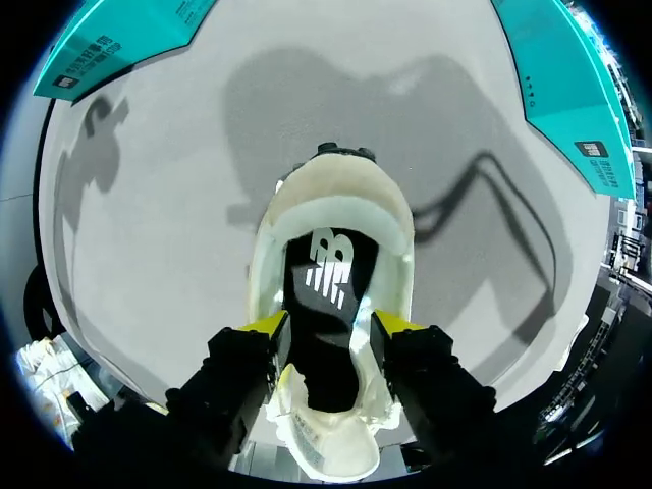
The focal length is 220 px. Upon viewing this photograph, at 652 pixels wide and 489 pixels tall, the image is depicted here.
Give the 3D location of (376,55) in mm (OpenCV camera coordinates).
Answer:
(42, -166, 146)

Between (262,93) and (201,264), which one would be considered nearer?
(262,93)

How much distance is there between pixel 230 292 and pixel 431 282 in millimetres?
192

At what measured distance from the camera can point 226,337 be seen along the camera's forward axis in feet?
0.239

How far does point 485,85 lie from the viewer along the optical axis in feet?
0.493

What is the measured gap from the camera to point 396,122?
0.526 ft

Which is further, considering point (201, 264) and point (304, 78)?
point (201, 264)

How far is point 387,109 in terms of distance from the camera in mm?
158

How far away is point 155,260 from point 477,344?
0.407 meters

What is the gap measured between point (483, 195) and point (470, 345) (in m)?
0.193

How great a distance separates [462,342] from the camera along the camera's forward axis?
8.31 inches

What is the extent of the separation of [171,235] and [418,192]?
234mm

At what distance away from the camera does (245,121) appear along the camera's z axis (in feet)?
0.508

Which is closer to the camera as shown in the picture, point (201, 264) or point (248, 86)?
point (248, 86)

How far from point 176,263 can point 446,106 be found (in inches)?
12.00

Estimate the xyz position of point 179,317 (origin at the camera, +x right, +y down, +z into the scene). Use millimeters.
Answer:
(-170, 93, 188)

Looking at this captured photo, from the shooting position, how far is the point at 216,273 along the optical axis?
17.9cm

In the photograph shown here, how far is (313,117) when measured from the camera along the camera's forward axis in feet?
0.516

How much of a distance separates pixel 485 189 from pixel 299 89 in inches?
7.87

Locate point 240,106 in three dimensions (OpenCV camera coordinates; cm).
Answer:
(-7.8, -11.1, 15.2)

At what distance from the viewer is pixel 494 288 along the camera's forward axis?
7.79 inches
